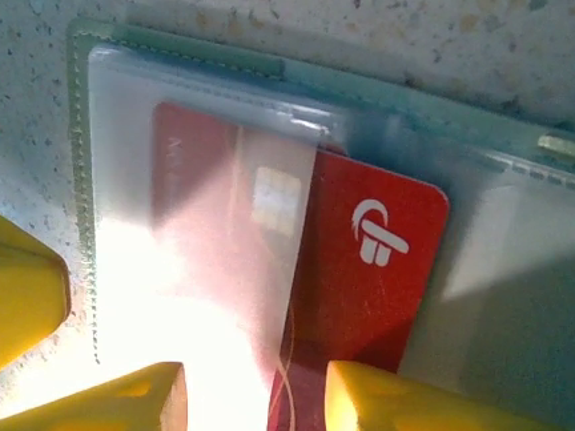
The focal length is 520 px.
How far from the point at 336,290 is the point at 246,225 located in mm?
21

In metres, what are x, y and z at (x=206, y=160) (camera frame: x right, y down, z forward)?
(-0.015, -0.011, 0.099)

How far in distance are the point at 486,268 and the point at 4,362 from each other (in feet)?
0.30

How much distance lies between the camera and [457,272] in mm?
83

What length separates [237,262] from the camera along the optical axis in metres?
0.10

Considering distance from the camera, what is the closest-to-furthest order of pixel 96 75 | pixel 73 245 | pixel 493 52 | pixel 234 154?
pixel 493 52 → pixel 234 154 → pixel 96 75 → pixel 73 245

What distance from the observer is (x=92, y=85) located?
11.8 cm

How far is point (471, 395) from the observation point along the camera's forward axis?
88mm

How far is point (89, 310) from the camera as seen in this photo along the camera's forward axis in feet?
0.54

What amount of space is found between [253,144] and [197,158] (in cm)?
1.5

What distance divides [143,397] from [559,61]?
0.241ft

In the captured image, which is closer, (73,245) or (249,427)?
(249,427)

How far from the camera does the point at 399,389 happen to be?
0.08 m

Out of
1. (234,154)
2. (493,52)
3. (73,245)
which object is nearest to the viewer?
(493,52)

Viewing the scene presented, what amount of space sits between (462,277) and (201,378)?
71 millimetres

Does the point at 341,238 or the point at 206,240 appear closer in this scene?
the point at 341,238

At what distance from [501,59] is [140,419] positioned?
6.9 centimetres

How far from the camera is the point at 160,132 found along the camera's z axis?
0.10 meters

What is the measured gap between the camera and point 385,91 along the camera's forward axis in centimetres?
8.3

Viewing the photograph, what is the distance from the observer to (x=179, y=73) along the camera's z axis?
0.10 metres

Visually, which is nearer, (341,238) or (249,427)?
(341,238)

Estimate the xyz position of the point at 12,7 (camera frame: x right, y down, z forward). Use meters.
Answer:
(-0.079, -0.060, 0.141)

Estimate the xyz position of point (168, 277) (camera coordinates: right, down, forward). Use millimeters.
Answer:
(-28, 14, 121)
